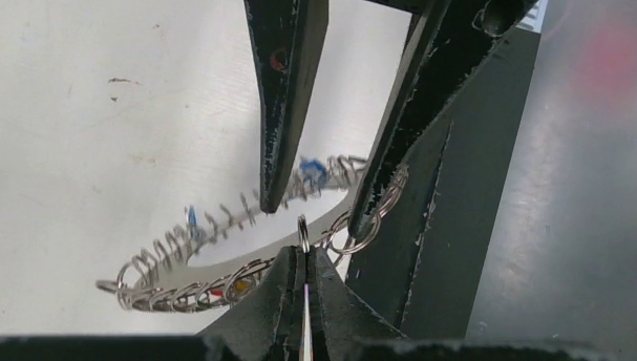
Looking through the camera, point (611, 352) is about 0.45 m away.
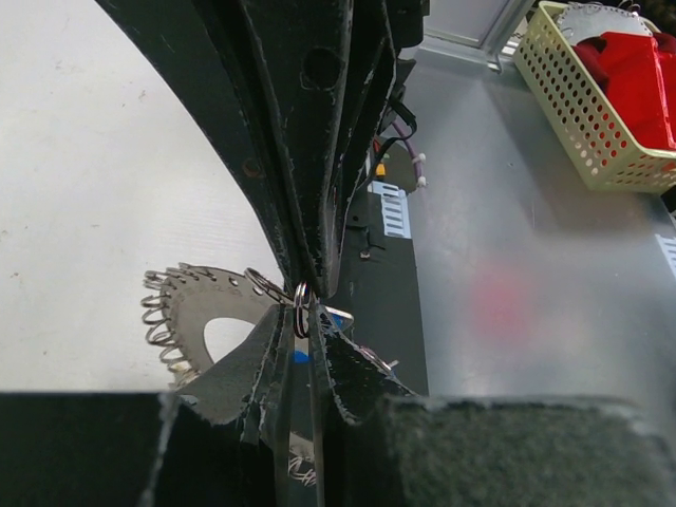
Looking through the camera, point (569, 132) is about 0.62 m away.
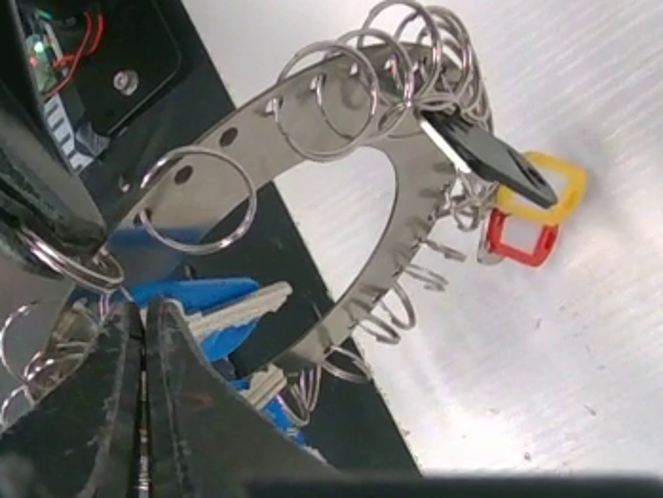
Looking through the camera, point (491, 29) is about 0.35 m away.
